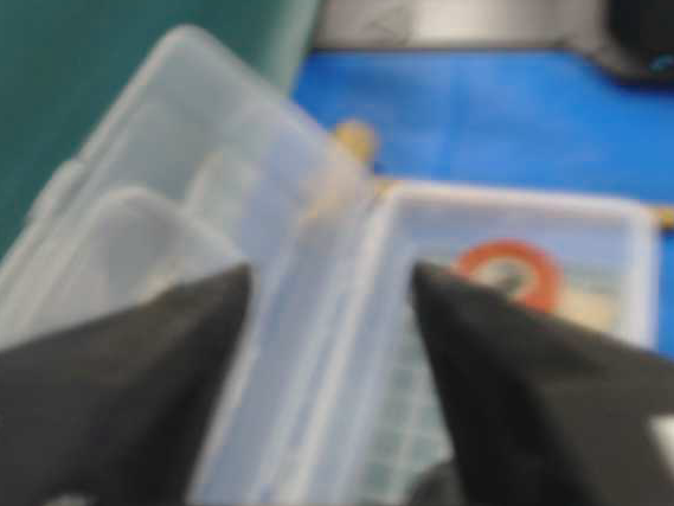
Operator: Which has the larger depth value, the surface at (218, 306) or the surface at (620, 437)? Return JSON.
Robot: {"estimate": "surface at (218, 306)"}
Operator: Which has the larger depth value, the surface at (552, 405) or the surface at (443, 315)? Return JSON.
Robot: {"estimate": "surface at (443, 315)"}
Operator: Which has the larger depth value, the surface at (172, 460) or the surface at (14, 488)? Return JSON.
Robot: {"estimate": "surface at (172, 460)"}
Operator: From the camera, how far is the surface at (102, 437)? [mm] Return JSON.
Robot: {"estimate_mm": 89}
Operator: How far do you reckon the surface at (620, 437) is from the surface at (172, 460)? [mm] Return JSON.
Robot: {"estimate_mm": 76}
